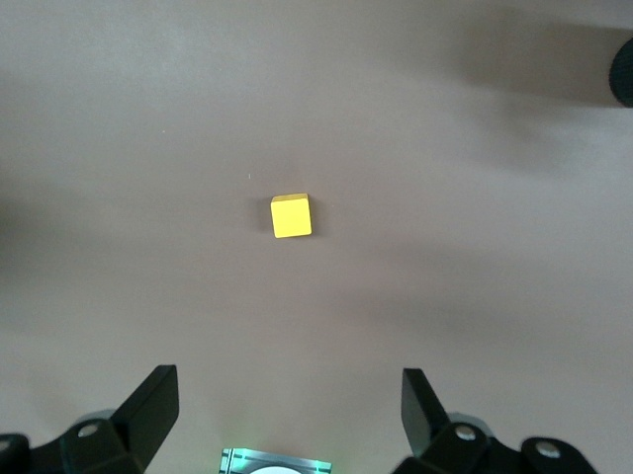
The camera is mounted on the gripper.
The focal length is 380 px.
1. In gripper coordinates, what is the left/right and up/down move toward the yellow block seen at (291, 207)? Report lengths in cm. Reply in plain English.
Go 2.2 centimeters left and 6.0 centimeters up.
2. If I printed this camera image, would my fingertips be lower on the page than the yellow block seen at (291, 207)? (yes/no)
Yes.
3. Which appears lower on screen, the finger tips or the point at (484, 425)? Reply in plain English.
The point at (484, 425) is lower in the picture.
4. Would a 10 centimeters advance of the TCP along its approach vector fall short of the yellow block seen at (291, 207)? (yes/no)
Yes.
